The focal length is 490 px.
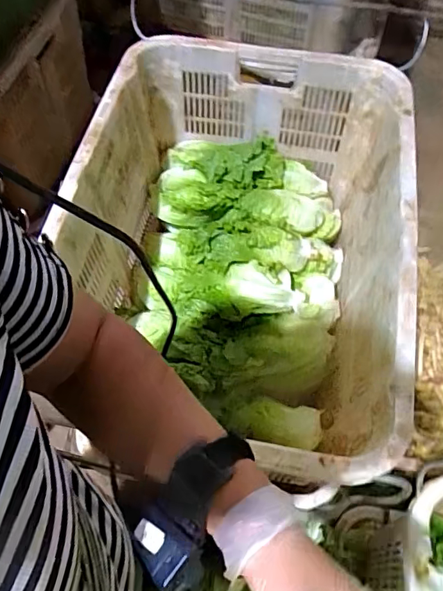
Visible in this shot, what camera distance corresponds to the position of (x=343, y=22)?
1334 mm

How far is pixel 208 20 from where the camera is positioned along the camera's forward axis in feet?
4.30

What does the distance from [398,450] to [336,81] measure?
65.2 centimetres

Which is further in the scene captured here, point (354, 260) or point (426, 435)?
point (426, 435)

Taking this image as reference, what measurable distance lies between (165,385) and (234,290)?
0.47 m

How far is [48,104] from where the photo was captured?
93.6cm

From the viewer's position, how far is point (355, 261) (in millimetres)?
900

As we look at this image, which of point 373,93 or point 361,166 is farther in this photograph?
point 361,166

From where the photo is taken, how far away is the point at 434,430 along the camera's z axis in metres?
1.10

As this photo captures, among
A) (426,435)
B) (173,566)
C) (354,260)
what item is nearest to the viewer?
(173,566)

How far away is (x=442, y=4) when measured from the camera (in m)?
2.11

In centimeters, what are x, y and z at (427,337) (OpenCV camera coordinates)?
(51.6, 10.6, 121.7)

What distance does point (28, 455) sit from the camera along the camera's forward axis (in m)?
0.24

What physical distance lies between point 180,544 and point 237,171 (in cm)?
74.4

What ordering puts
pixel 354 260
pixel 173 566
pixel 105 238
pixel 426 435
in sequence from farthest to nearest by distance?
pixel 426 435 → pixel 354 260 → pixel 105 238 → pixel 173 566

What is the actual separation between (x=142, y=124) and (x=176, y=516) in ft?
2.34

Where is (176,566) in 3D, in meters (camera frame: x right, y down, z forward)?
(-0.028, 0.170, 0.300)

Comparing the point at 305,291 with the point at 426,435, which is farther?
the point at 426,435

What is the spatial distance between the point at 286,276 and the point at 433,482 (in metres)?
0.41

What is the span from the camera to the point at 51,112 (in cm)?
94.5

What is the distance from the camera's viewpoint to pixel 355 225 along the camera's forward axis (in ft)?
3.11

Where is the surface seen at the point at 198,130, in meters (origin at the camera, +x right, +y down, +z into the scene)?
(-0.045, -0.330, 0.980)

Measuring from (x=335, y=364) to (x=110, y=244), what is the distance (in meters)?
0.43
